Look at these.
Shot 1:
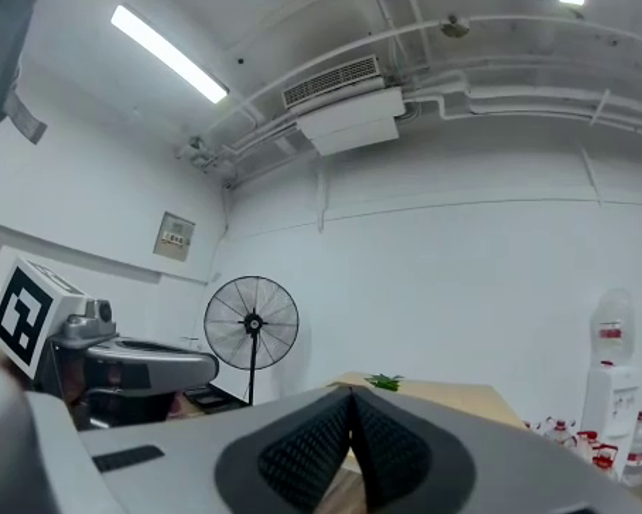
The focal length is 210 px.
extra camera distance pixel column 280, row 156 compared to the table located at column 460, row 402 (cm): 205
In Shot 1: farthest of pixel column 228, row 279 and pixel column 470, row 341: pixel column 228, row 279
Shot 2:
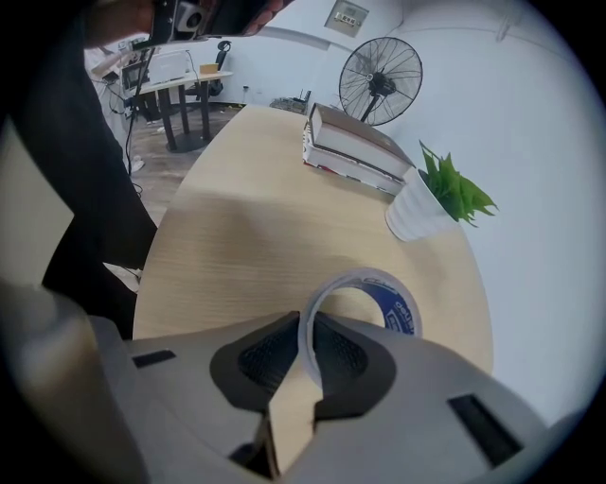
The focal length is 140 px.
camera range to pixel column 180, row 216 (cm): 14
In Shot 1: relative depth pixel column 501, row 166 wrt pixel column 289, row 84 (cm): -50
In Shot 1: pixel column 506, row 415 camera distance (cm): 53
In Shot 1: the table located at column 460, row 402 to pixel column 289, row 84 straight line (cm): 287
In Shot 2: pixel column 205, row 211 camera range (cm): 15
